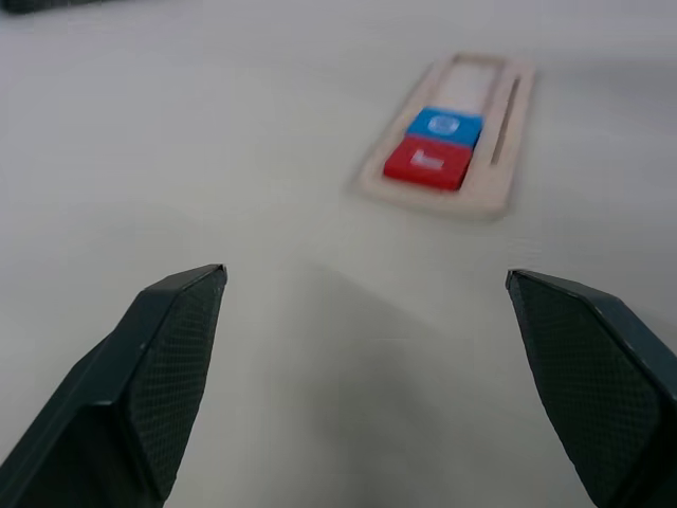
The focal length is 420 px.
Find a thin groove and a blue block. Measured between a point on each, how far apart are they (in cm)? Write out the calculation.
Thin groove: at (515, 84), depth ≈ 24.6 cm
Blue block: at (447, 126), depth ≈ 20.7 cm
Difference across the image ≈ 6.3 cm
Depth difference = 24.6 − 20.7 = 3.9 cm
Straight-line distance = √(difference across the image² + depth difference²) = √(6.3² + 3.9²) = 7.4 cm
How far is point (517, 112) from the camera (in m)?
0.224
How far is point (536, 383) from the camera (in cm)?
9.0
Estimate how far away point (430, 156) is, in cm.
19.2
